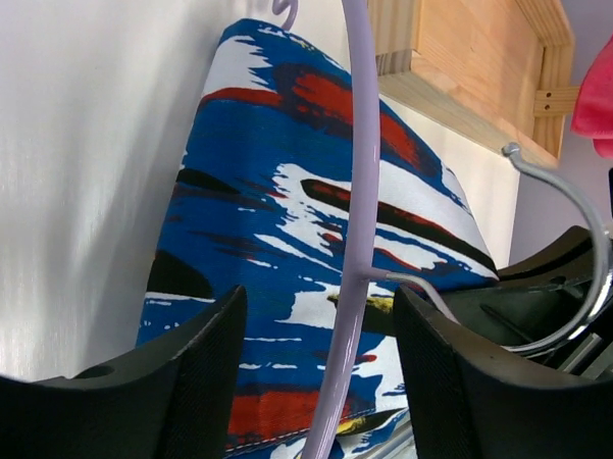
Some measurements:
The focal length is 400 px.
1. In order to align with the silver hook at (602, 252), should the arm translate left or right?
right
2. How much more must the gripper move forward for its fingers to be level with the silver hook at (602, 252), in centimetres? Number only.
6.2
